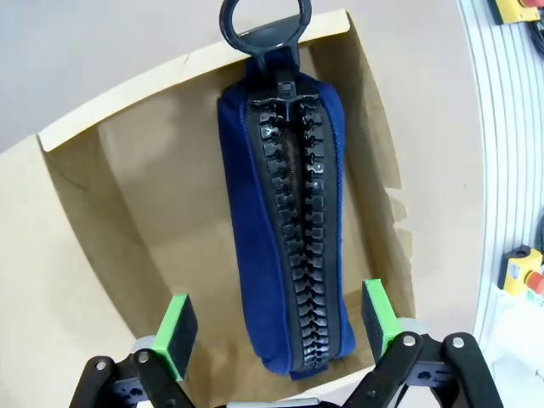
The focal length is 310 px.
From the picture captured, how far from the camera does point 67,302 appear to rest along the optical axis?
15.3 cm

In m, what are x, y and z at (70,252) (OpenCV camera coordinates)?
(-0.114, 0.025, 0.147)

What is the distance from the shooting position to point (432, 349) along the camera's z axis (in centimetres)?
8.9

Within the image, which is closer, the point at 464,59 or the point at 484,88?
the point at 464,59

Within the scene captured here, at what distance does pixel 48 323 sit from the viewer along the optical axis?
0.507 ft

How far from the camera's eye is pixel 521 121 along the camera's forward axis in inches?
16.02

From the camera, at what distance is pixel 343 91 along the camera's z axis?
0.613ft

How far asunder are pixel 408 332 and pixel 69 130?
6.91 inches

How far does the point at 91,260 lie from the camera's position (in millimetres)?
154

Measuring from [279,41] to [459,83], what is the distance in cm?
21.2

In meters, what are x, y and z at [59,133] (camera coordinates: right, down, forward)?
(-0.110, -0.039, 0.129)

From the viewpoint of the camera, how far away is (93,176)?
0.188 metres

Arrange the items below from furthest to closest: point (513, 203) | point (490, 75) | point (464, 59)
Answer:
1. point (513, 203)
2. point (490, 75)
3. point (464, 59)

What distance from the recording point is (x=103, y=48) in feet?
0.632

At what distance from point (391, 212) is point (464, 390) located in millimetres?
130

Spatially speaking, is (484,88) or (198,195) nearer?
(198,195)

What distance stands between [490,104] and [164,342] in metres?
0.532

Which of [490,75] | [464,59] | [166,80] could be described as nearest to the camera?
[166,80]

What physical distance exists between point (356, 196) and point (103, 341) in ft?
0.725

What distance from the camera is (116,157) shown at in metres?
0.217

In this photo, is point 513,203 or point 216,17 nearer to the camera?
point 216,17

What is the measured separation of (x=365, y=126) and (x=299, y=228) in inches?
3.06

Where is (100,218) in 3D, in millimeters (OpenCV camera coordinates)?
(-112, 7, 180)
